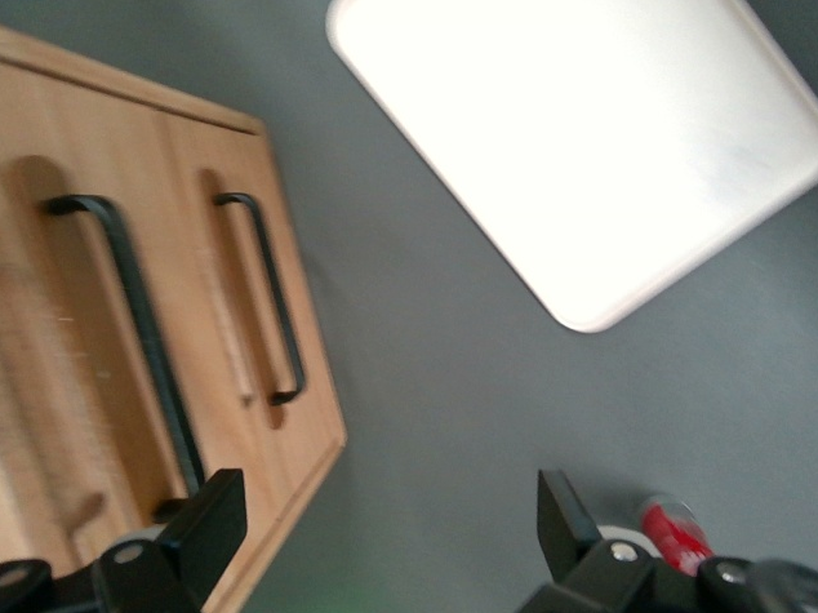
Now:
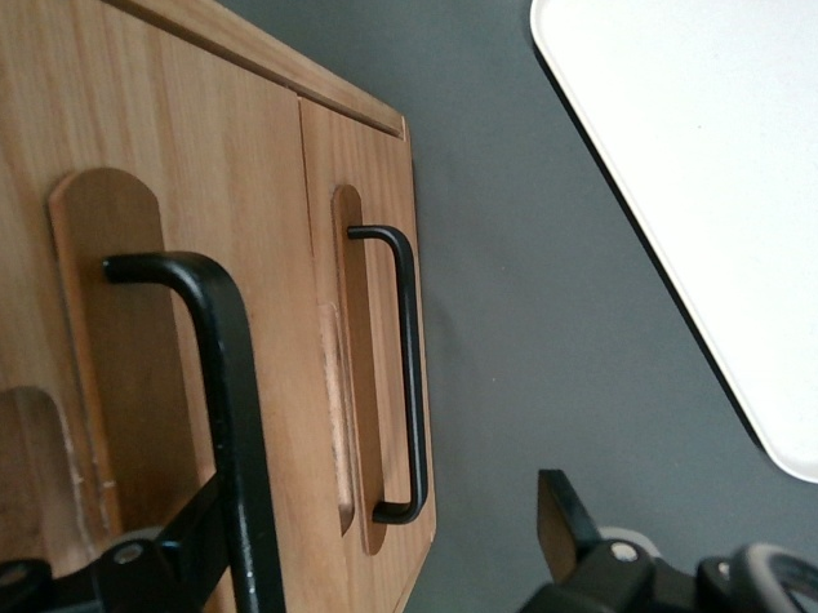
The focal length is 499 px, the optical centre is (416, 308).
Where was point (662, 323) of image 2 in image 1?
[470, 240]
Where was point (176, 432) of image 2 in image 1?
[101, 302]
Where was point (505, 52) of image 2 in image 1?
[321, 61]
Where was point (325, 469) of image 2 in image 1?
[220, 358]
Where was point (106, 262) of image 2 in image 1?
[48, 202]
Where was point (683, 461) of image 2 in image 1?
[507, 340]
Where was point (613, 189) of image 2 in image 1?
[416, 149]
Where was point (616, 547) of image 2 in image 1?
on the gripper
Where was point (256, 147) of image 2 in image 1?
[129, 144]
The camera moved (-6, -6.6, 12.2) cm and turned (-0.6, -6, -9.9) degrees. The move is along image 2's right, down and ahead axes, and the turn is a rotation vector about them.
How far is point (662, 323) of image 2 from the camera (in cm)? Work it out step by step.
In image 1: (470, 240)
Lens distortion: small
With the camera's turn undone = (470, 240) rotated by (0.6, 6, 9.9) degrees = (535, 248)
Shift in x = 535 - 662 = -127 px
Pixels from centre = 535 - 416 = 119 px
Depth = (focal length * move right - pixels from centre * move ahead) / shift = (499 * (-6) - 119 * 12.2) / (-127) = (-2994 - 1451.8) / (-127) = -4445.8 / (-127) = 35.0 cm
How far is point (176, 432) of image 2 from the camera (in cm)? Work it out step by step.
In image 1: (101, 302)
Lens distortion: small
With the camera's turn undone = (101, 302) rotated by (0.6, 6, 9.9) degrees = (175, 251)
Shift in y = 251 - 432 = -181 px
Pixels from centre = 251 - 308 = -57 px
Depth = (focal length * move down - pixels from centre * move ahead) / shift = (499 * (-6.6) - (-57) * 12.2) / (-181) = (-3293.4 - (-695.4)) / (-181) = -2598 / (-181) = 14.4 cm
